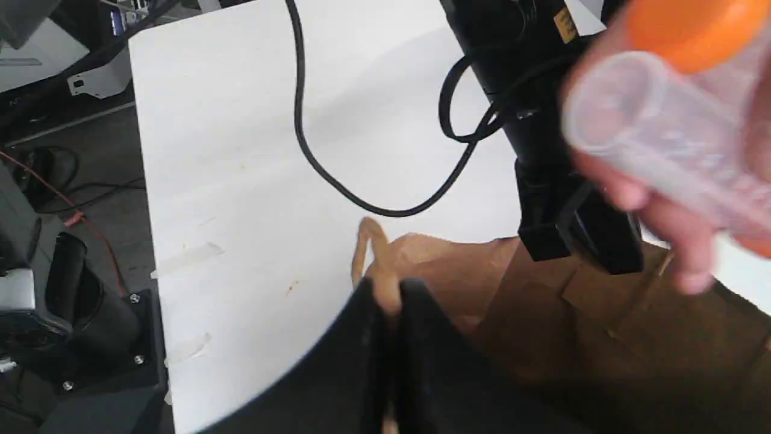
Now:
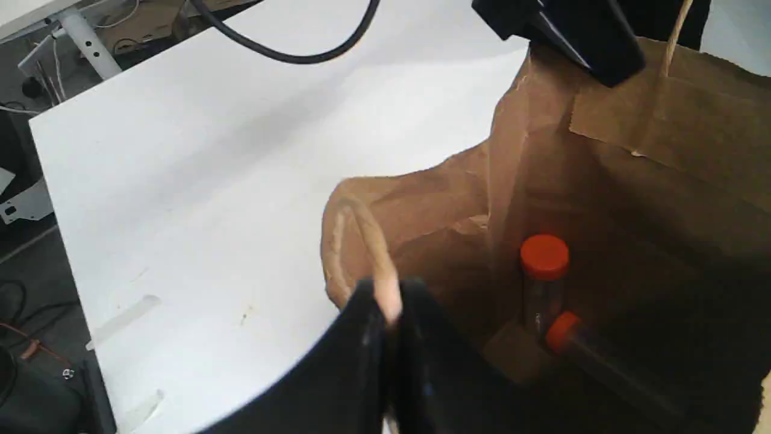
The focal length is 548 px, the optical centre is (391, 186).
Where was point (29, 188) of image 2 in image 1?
[100, 68]
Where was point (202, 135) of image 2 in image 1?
[284, 100]
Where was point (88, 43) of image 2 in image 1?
out of view
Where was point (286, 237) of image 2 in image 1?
[340, 226]
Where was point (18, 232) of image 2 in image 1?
[81, 105]
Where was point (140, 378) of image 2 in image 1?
[192, 317]
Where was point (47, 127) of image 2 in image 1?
[145, 47]
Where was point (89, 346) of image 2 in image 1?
[153, 275]
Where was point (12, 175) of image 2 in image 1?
[86, 50]
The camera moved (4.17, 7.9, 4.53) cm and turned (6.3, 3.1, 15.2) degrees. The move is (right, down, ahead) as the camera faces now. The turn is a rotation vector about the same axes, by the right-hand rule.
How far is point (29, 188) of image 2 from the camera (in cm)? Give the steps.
Match in image 1: (100, 68)
Lens distortion: small
With the camera's turn undone = (100, 68) rotated by (-6.3, -3.1, -15.2) degrees = (51, 212)
Shift in y = 212 − 188 = 24 px
Pixels from centre = 212 − 186 = 26 px
Depth = (focal length × move down − pixels from centre × move ahead) ÷ shift = (548 × 7.9 − 26 × 4.53) ÷ 24 = (4329.2 − 117.78) ÷ 24 = 4211.42 ÷ 24 = 175.5 cm
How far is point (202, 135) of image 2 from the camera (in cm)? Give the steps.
Match in image 1: (284, 100)
Lens distortion: small
With the camera's turn undone = (284, 100) rotated by (-6.3, -3.1, -15.2) degrees = (243, 195)
Shift in y = 195 − 135 = 60 px
Pixels from centre = 195 − 186 = 9 px
Depth = (focal length × move down − pixels from centre × move ahead) ÷ shift = (548 × 7.9 − 9 × 4.53) ÷ 60 = (4329.2 − 40.77) ÷ 60 = 4288.43 ÷ 60 = 71.5 cm
